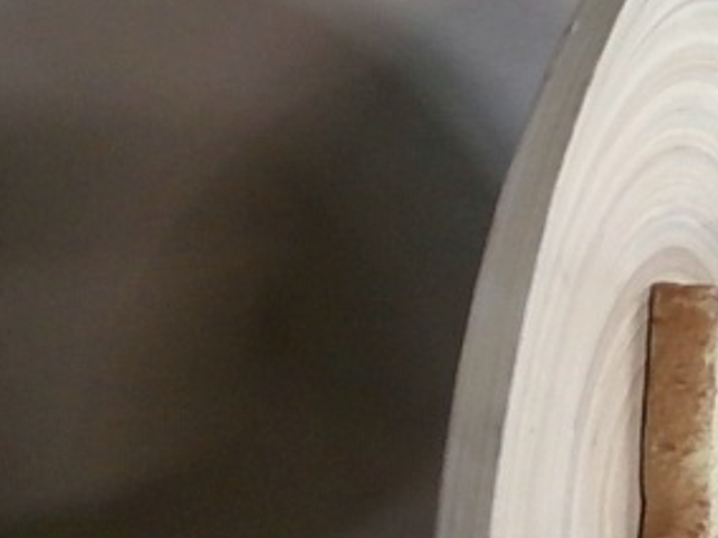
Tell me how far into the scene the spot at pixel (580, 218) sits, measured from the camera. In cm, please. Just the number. 19.2
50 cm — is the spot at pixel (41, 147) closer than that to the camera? Yes
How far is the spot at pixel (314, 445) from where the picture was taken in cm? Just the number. 27.5
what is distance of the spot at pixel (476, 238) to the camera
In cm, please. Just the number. 32.7
